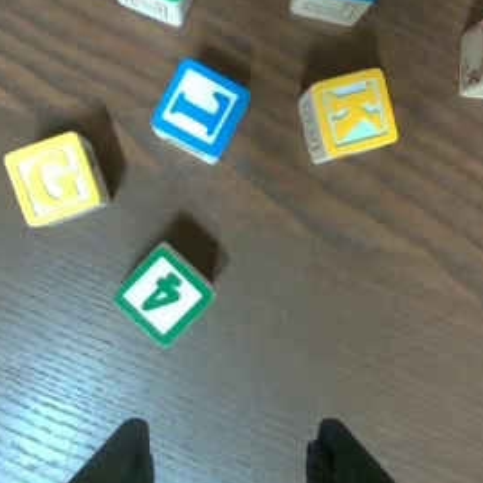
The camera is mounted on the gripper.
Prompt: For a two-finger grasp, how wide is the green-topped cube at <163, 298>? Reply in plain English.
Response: roughly 29 mm

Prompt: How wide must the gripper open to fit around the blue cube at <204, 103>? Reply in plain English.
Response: 30 mm, roughly.

